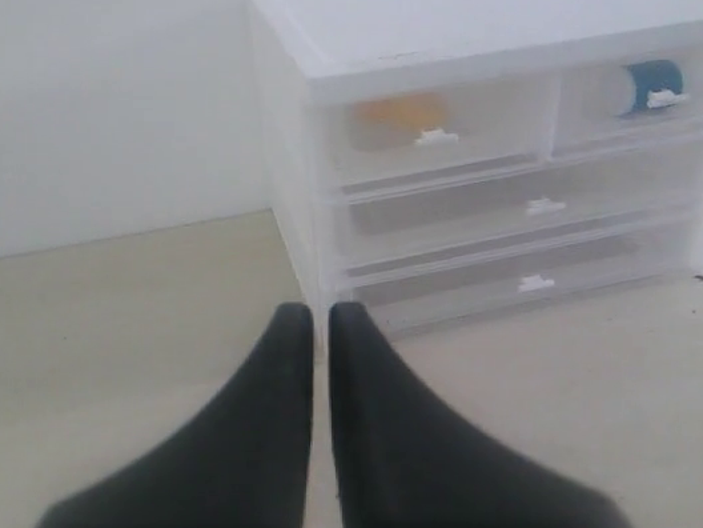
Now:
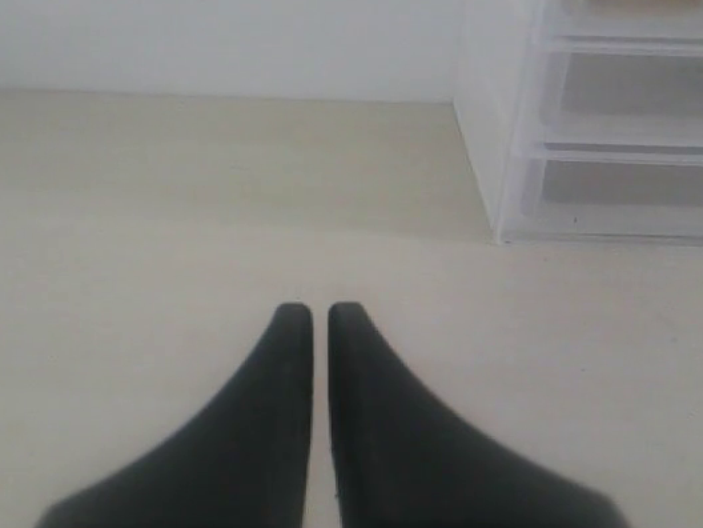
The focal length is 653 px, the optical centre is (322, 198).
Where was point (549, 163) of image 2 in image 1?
[355, 289]
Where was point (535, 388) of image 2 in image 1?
hidden
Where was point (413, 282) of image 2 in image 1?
hidden
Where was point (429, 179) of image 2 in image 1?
[260, 302]
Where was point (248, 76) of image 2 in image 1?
[69, 226]
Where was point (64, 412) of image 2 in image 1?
out of view
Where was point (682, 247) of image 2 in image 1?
[477, 324]
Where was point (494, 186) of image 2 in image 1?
[315, 309]
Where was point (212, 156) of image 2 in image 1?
[45, 327]
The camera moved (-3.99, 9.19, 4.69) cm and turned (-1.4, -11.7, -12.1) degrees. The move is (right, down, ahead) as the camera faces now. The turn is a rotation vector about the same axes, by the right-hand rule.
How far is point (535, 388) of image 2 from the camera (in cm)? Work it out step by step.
In image 1: hidden, so can't triangulate
Depth by eye ≈ 34.9 cm
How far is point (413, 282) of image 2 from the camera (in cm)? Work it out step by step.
In image 1: hidden, so can't triangulate
Depth by eye ≈ 42.1 cm
